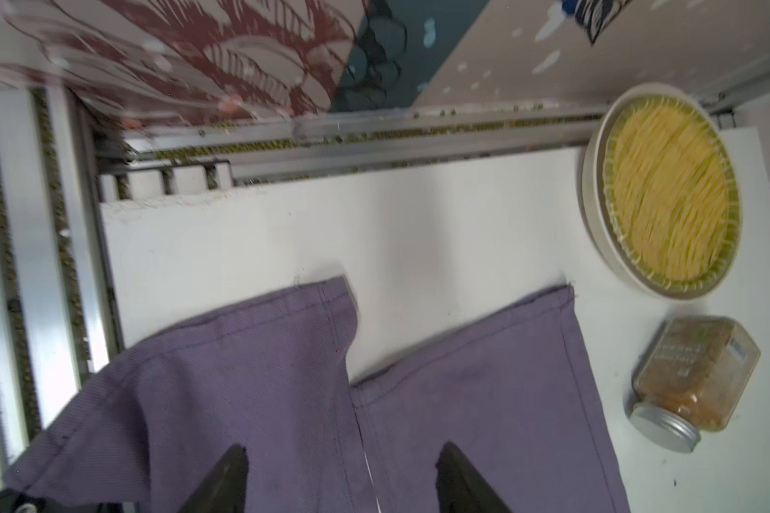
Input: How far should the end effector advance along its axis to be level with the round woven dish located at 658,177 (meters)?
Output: 0.263 meters
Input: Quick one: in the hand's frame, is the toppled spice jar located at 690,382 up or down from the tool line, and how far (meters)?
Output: 0.107 meters down
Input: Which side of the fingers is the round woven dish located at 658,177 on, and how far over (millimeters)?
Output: 320 millimeters to the right
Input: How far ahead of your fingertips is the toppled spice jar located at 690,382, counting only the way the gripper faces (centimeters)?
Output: 13.8 centimeters
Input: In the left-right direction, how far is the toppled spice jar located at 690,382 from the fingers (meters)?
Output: 0.295 meters to the right
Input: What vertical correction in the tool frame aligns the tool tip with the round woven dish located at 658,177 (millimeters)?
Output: 27 millimeters up
